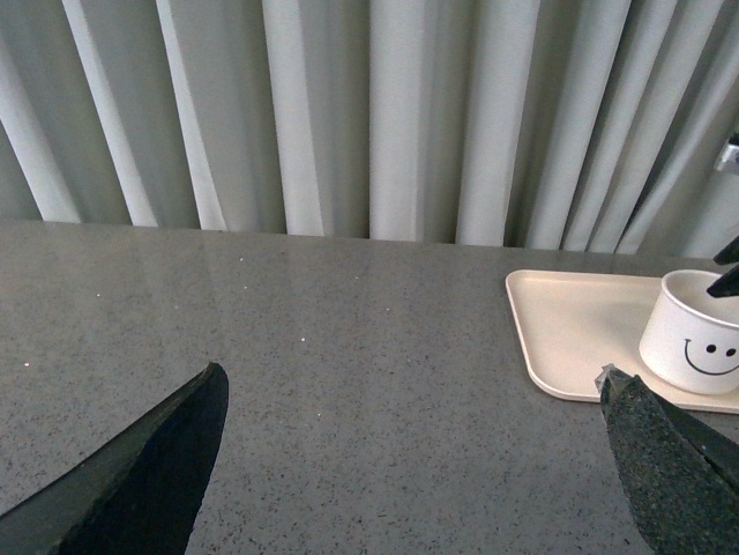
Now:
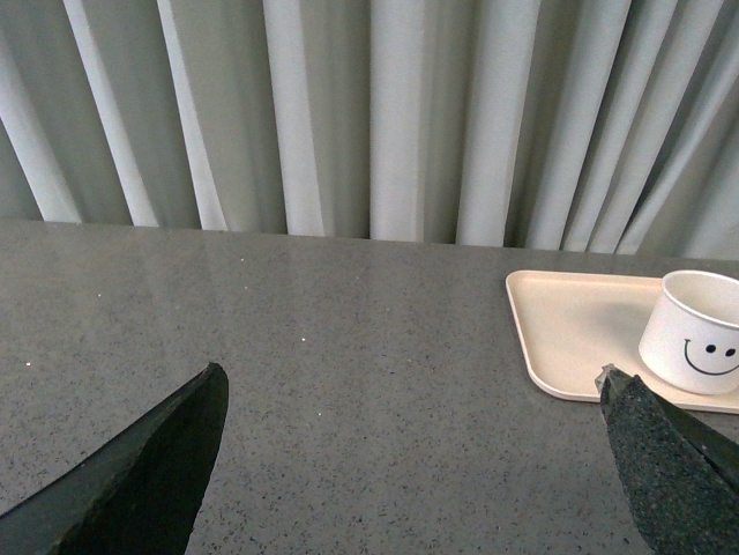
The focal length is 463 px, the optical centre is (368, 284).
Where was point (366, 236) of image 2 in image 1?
[366, 236]
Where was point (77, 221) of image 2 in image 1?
[76, 221]
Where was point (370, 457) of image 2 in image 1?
[369, 457]
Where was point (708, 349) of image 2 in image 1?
[708, 349]
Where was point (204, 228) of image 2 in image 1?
[204, 228]
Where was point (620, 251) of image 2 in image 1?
[620, 251]
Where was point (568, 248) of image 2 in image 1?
[568, 247]
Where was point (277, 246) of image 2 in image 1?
[277, 246]
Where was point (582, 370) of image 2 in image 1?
[582, 370]
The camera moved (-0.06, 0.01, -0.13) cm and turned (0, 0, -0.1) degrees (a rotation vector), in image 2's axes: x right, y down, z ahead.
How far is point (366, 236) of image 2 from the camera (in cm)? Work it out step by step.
In image 1: (366, 236)
Lens distortion: small
Without the rotation = (366, 236) rotated by (0, 0, 0.1) degrees = (366, 236)
Parallax in x = 366 - 366 = 0 px, too small to triangulate
Estimated depth ~ 73.3 cm
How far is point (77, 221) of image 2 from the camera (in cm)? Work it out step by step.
In image 1: (76, 221)
Lens distortion: small
Without the rotation = (76, 221) rotated by (0, 0, 0.1) degrees = (76, 220)
Parallax in x = 76 - 77 = -1 px, too small to triangulate
Estimated depth ~ 74.8 cm
